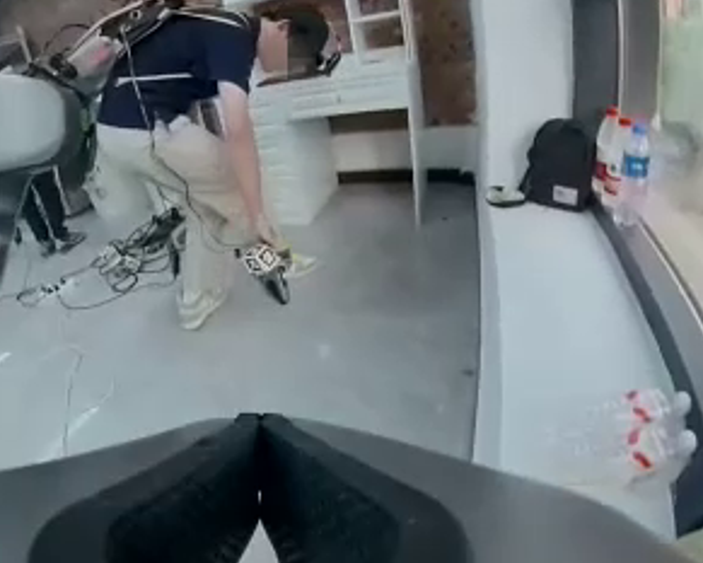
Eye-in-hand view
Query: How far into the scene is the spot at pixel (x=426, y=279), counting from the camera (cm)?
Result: 146.8 cm.
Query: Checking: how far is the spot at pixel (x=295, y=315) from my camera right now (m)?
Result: 1.359 m.
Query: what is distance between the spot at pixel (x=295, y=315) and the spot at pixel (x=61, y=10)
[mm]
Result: 3261 mm.
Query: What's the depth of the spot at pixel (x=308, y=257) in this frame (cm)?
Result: 168.8 cm.
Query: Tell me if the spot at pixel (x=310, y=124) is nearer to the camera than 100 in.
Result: Yep.
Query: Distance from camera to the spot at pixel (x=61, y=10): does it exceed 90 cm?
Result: Yep.
